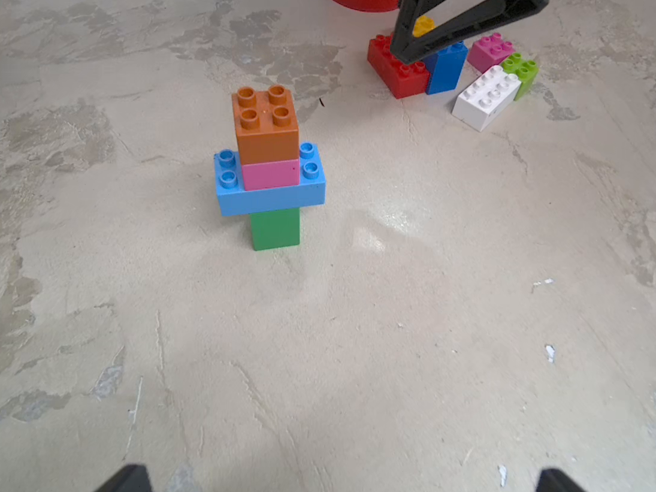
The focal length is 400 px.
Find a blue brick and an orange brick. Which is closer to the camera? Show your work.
Blue brick: pixel (240, 201), depth ≈ 22.5 cm
Orange brick: pixel (264, 111), depth ≈ 20.0 cm
Depths: 20.0 < 22.5
Closer: orange brick
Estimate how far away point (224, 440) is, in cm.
21.1
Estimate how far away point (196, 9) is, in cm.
42.0
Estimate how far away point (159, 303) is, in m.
0.246
